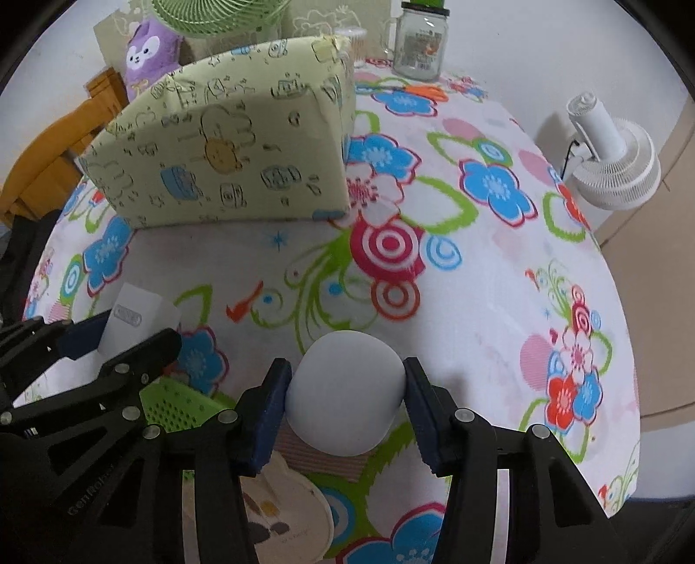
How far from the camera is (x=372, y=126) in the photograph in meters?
0.234

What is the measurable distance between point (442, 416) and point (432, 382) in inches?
2.55

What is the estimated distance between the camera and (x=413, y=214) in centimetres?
18.3

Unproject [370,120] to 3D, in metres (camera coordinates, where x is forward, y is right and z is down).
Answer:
(0.239, 0.026, -0.187)

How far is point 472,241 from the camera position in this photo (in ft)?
0.569

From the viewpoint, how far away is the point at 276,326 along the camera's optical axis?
150mm

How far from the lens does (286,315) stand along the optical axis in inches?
6.03

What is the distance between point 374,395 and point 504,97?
695mm

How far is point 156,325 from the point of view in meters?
0.111

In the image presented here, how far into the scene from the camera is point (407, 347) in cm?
14.5

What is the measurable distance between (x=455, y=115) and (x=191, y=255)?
0.327m

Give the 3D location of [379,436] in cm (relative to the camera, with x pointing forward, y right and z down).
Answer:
(9.8, 1.4, 5.7)

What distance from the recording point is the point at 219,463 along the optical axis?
5.4 cm

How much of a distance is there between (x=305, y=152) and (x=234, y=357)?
0.120 metres

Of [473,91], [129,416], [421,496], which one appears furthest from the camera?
[473,91]

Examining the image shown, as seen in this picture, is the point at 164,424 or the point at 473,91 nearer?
the point at 164,424

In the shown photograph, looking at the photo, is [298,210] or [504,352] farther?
[298,210]
